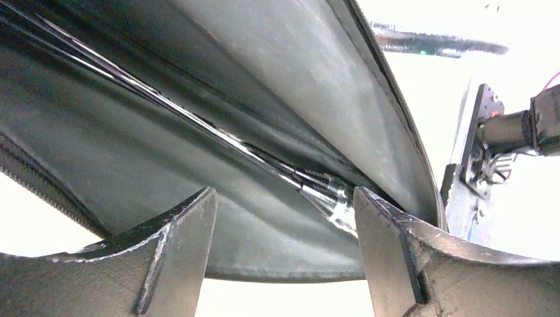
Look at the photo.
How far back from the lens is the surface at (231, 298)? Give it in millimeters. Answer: around 228 mm
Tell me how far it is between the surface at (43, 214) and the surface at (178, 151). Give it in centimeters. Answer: around 9.0 cm
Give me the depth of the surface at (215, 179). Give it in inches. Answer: around 9.0 in
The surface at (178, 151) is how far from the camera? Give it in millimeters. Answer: around 214 mm
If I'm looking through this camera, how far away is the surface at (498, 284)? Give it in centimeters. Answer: around 4.9 cm
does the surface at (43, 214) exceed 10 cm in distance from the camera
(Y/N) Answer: Y
